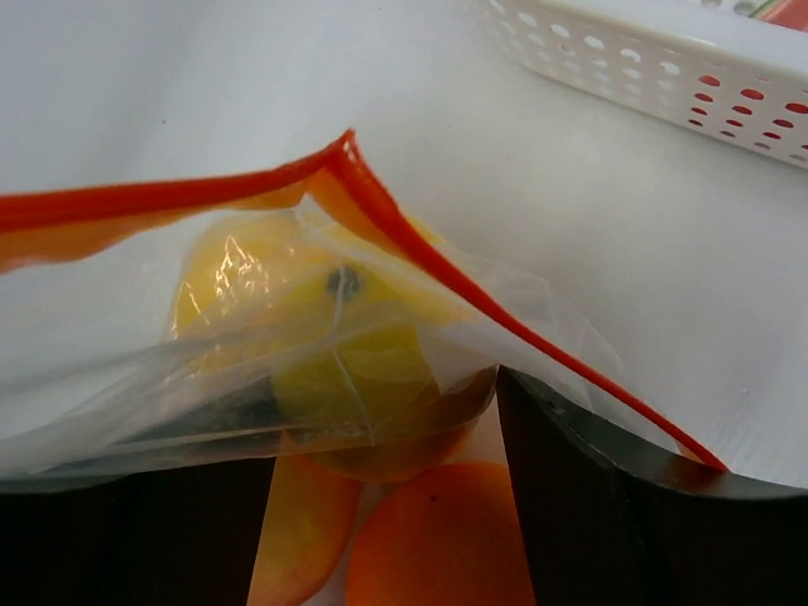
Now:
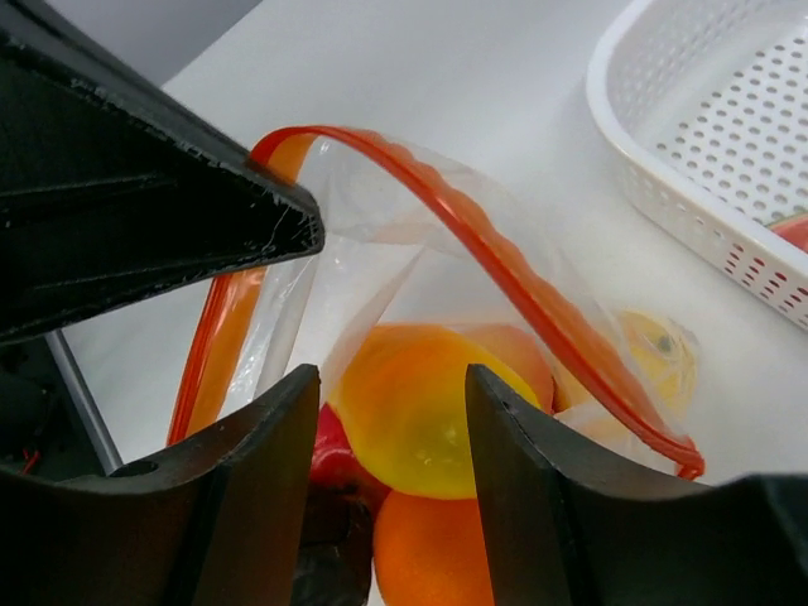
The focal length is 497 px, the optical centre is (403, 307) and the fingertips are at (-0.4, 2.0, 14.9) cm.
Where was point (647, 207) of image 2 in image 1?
[543, 62]
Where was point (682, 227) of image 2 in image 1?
[606, 77]
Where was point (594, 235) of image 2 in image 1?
[473, 128]
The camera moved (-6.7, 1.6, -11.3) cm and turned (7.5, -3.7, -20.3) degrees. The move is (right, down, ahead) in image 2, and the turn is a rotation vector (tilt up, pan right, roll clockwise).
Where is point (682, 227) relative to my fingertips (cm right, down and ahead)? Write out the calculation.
Match in image 1: (606, 77)
Lens distortion: small
Without the rotation = (606, 77) rotated by (-7.5, 3.7, 20.3) degrees = (691, 232)
Parallax in x = 691 - 682 = 9 px, too small to triangulate
Depth ≈ 28.4 cm
Right of the camera ≈ 16.1 cm
Down from the camera ≈ -4.6 cm
Offset = (right, down, depth) - fingertips = (16.1, -4.6, 28.4) - (-0.4, 2.0, 14.9) = (16.5, -6.6, 13.5) cm
Between the fingers? no
